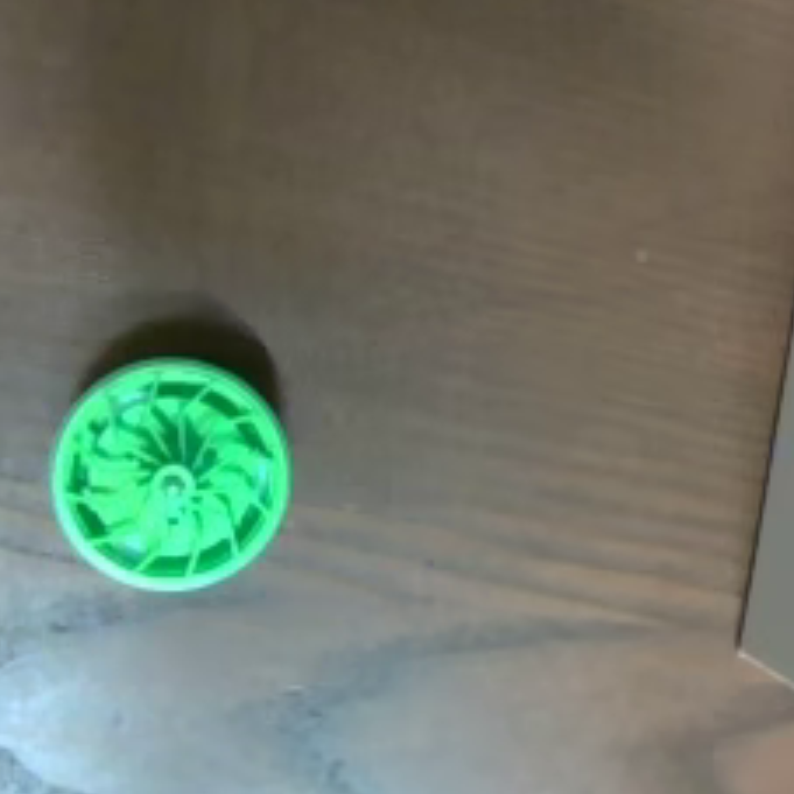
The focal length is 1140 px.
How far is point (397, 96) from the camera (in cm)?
28.1
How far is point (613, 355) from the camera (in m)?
0.303
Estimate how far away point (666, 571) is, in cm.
31.3
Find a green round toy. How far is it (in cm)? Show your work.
Position in the image: (166, 473)
Edge pixels: (50, 473), (288, 473)
Size in the image = 288 − 50 = 238 px
Actual size ≈ 5.1 cm
Distance = focal length × actual size ÷ size in the image = 1140 × 5.1 ÷ 238 = 24.4 cm
